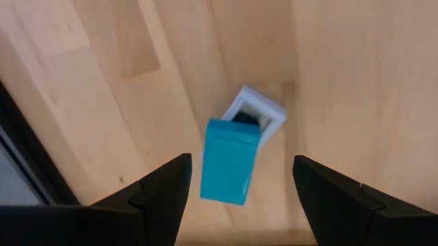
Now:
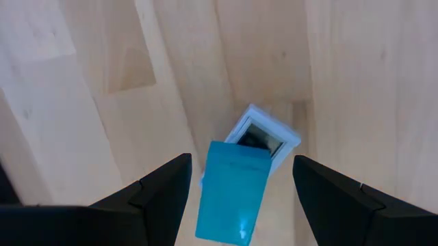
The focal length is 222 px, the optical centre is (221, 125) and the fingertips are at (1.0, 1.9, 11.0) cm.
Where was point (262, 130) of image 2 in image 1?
[253, 109]
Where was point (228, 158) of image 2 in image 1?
[224, 135]
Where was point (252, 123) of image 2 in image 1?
[244, 103]
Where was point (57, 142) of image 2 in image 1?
[82, 122]
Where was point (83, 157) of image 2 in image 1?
[103, 134]
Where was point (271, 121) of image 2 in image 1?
[261, 102]
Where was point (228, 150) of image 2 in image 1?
[224, 127]
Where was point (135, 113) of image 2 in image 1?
[144, 95]
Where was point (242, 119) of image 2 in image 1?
[236, 99]
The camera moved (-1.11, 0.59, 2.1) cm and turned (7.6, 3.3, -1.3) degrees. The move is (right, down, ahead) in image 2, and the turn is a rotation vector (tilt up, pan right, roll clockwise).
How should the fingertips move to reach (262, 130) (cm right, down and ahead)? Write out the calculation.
Same point in image 1: (253, 109)
Lens distortion: small
With the camera's turn undone = (253, 109) rotated by (-7.6, -3.3, 1.3) degrees = (240, 139)
Parallax in x = 240 − 262 = -22 px
Pixels from centre = 240 − 221 = 19 px
Depth = (focal length × move right − pixels from centre × move ahead) ÷ parallax = (222 × (-1.11) − 19 × 2.1) ÷ (-22) = (-246.42 − 39.9) ÷ (-22) = -286.32 ÷ (-22) = 13.0 cm
Right of the camera = (x − centre x) × depth ÷ focal length = (262 − 221) × 13.0 ÷ 222 = 2.4 cm
Down from the camera = (y − centre y) × depth ÷ focal length = (130 − 125) × 13.0 ÷ 222 = 0.3 cm
From the fingertips = (right, down, depth) − fingertips = (2.4, 0.3, 13.0) − (1.0, 1.9, 11.0) = (1.4, -1.6, 2.0) cm
If I closed now, would that point be between the fingertips? no
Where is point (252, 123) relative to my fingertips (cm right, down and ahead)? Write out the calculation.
Same point in image 1: (244, 103)
Lens distortion: small
With the camera's turn undone = (244, 103) rotated by (-7.6, -3.3, 1.3) degrees = (231, 133)
Parallax in x = 231 − 252 = -21 px
Pixels from centre = 231 − 221 = 10 px
Depth = (focal length × move right − pixels from centre × move ahead) ÷ parallax = (222 × (-1.11) − 10 × 2.1) ÷ (-21) = (-246.42 − 21) ÷ (-21) = -267.42 ÷ (-21) = 12.7 cm
Right of the camera = (x − centre x) × depth ÷ focal length = (252 − 221) × 12.7 ÷ 222 = 1.8 cm
Down from the camera = (y − centre y) × depth ÷ focal length = (123 − 125) × 12.7 ÷ 222 = -0.1 cm
From the fingertips = (right, down, depth) − fingertips = (1.8, -0.1, 12.7) − (1.0, 1.9, 11.0) = (0.8, -2.0, 1.7) cm
If I closed now, would that point be between the fingertips? no
